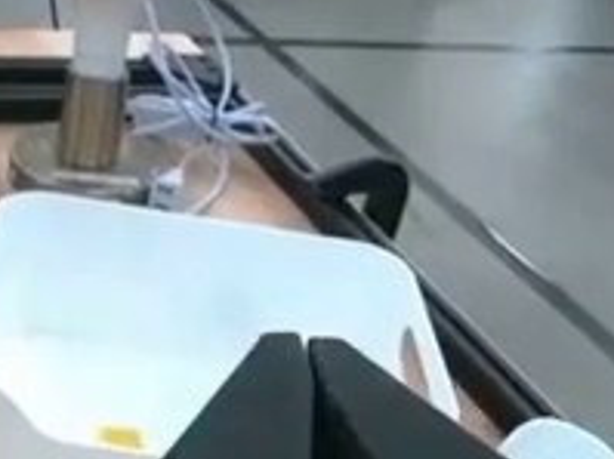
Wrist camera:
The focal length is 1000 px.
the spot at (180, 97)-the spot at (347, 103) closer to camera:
spot at (180, 97)
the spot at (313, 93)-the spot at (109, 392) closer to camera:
spot at (109, 392)
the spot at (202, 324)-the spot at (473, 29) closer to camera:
spot at (202, 324)
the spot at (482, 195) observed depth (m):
3.07
